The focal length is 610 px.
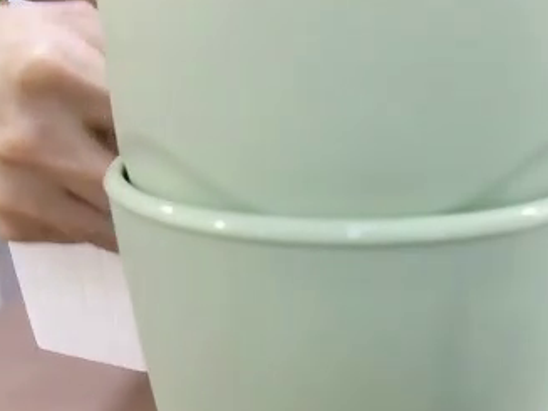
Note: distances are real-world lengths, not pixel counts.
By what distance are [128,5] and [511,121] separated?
0.048 meters

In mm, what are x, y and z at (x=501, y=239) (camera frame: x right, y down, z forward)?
(26, 4, 67)

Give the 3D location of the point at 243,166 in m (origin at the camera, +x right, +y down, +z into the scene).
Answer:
(-0.003, -0.004, 0.070)

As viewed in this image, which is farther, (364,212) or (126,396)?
(126,396)

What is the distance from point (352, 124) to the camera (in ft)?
0.211

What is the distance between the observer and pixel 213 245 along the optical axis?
0.071 meters

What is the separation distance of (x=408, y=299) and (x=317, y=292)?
10 millimetres

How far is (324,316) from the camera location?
0.229 feet

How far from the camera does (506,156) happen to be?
0.220 ft

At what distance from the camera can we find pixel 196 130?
0.232ft

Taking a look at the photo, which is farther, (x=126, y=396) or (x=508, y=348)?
(x=126, y=396)

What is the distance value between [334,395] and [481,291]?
2.2cm

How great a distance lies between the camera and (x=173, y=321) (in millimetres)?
82

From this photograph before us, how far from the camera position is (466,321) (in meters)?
0.070

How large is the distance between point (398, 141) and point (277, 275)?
0.020 meters

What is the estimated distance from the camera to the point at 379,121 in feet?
0.210

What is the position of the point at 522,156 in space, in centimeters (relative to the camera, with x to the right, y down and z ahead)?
(2.9, -0.6, 6.8)

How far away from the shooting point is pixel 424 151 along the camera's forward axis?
65mm

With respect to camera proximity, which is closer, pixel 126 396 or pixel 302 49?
pixel 302 49
